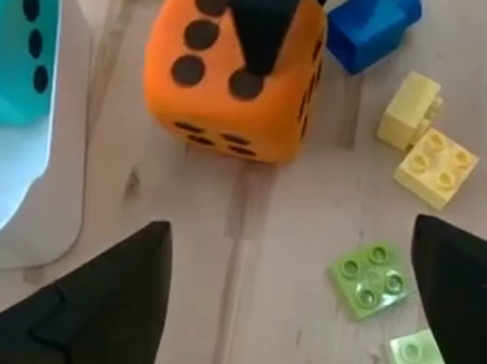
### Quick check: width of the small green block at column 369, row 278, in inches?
Probably around 1.3 in.

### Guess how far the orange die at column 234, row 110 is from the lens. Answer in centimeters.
Maybe 23.7 cm.

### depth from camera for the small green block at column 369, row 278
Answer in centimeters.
That's 25.1 cm.

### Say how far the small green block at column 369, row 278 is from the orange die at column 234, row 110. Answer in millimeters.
The distance is about 107 mm.

